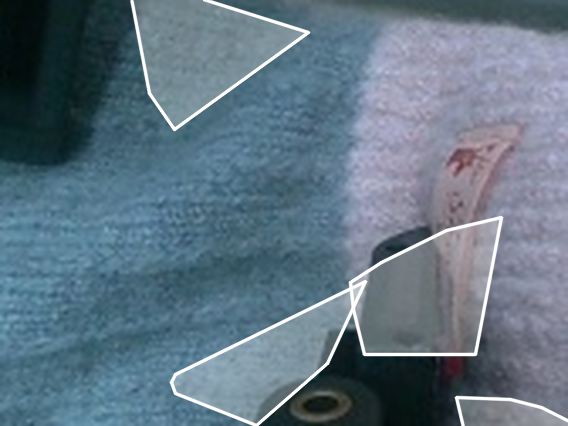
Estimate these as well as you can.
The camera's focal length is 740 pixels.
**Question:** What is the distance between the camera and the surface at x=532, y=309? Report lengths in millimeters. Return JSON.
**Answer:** {"answer_mm": 85}

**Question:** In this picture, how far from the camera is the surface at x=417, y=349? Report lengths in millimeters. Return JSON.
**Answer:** {"answer_mm": 76}

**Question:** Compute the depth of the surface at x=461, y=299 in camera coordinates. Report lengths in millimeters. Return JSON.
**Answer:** {"answer_mm": 91}

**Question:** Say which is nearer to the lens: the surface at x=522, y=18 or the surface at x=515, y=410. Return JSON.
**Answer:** {"answer": "surface at x=515, y=410"}

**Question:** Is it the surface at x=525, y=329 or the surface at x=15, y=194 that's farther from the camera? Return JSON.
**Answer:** {"answer": "surface at x=15, y=194"}

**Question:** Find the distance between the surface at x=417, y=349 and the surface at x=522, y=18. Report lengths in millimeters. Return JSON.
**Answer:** {"answer_mm": 115}

